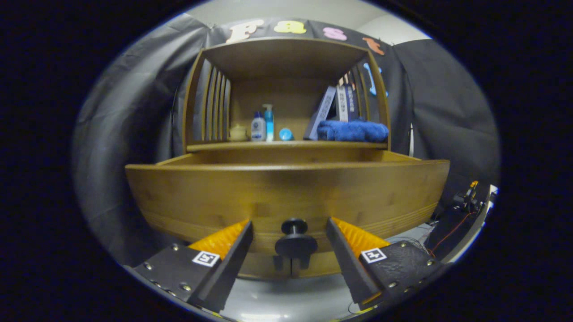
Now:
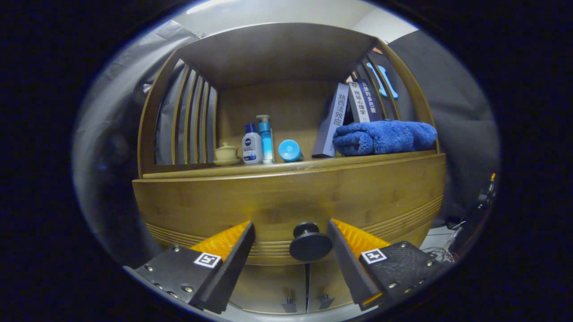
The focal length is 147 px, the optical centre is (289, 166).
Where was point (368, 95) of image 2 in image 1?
[350, 97]
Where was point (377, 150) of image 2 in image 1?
[336, 139]
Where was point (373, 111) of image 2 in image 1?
[352, 109]
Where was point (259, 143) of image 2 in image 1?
[264, 126]
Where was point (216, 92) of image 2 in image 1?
[230, 83]
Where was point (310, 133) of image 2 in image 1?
[303, 121]
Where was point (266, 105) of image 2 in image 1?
[270, 96]
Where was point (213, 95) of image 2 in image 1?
[228, 86]
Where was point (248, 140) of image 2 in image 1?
[255, 124]
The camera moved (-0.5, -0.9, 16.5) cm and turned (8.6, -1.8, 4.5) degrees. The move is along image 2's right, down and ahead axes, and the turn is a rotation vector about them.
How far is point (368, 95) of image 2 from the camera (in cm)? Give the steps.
Match in image 1: (350, 97)
Lens distortion: too large to triangulate
Depth ≈ 34.1 cm
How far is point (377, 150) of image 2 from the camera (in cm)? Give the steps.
Match in image 1: (336, 139)
Lens distortion: too large to triangulate
Depth ≈ 17.4 cm
